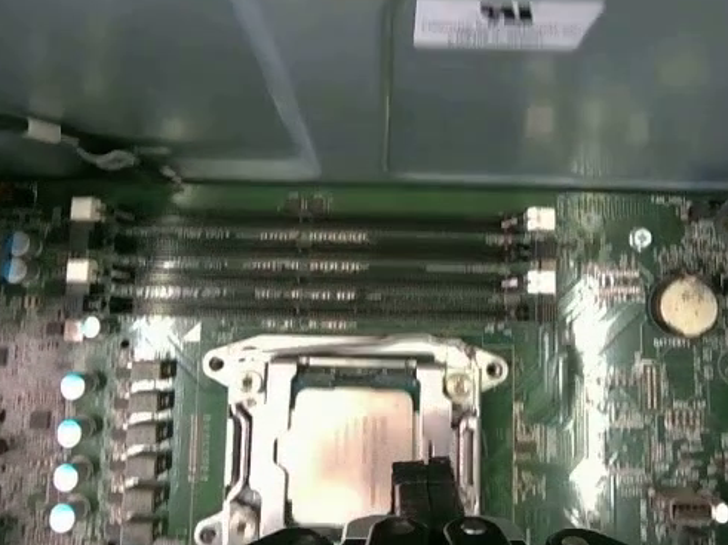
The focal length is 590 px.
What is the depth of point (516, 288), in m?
0.196
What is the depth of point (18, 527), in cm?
19.1
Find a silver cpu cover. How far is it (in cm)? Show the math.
Pixel: (315, 446)
Edge pixels: (227, 445), (478, 445)
Apparent span = 478 − 227 = 251 px
Actual span ≈ 8.2 cm
Distance from the camera = focal length × actual span / apparent span = 590 × 8.2 / 251 = 19.3 cm
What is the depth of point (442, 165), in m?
0.186
